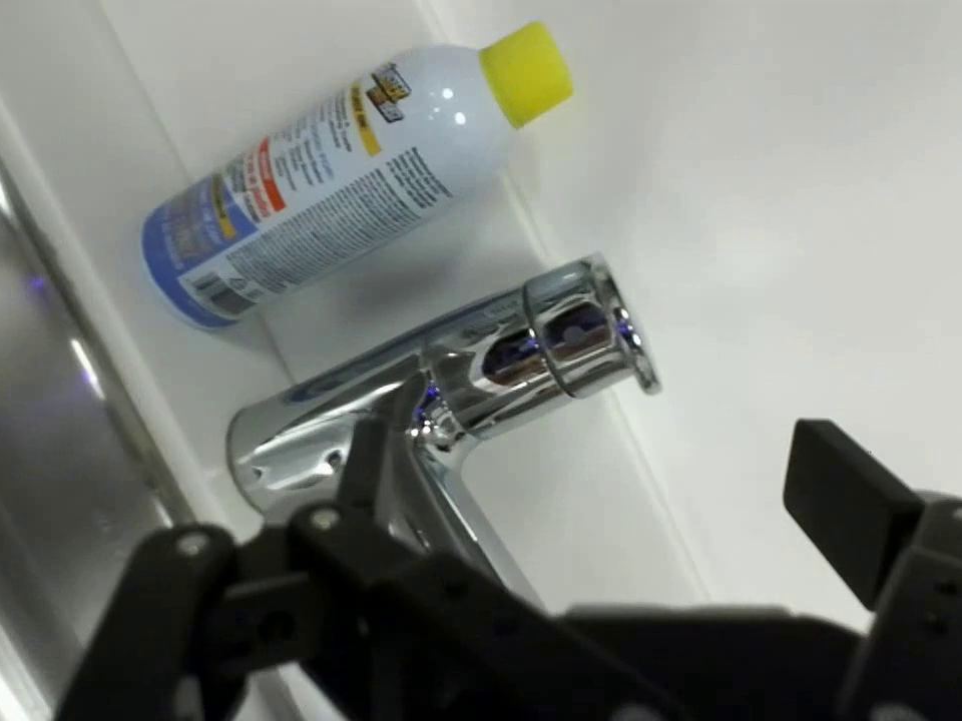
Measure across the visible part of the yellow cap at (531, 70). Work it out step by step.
Actual size ≈ 3.0 cm
Edge pixels: (492, 92), (561, 55)
Size in pixels = √((561 - 492)² + (92 - 55)²) = 78 px
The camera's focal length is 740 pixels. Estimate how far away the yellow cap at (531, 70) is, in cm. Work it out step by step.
Distance from the camera = focal length × actual size / size in pixels = 740 × 3.0 / 78 = 28.5 cm
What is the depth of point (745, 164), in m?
0.330
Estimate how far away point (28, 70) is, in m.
0.334
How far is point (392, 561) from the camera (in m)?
0.099
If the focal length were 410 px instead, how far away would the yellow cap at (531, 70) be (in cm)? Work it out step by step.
Distance from the camera = focal length × actual size / size in pixels = 410 × 3.0 / 78 = 15.8 cm
